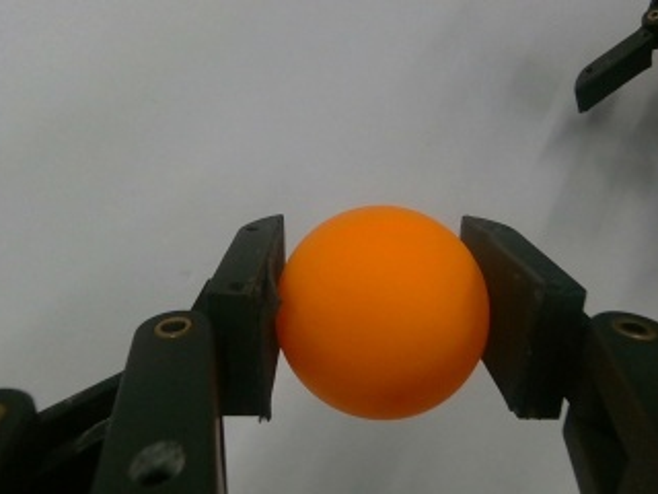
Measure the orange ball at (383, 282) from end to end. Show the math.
Physical size ≈ 4.2 cm
Edges: (383, 206), (383, 418)
Size in pixels = 418 - 206 = 212 px
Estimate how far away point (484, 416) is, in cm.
18.4
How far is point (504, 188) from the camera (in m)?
0.232
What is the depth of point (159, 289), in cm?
18.2
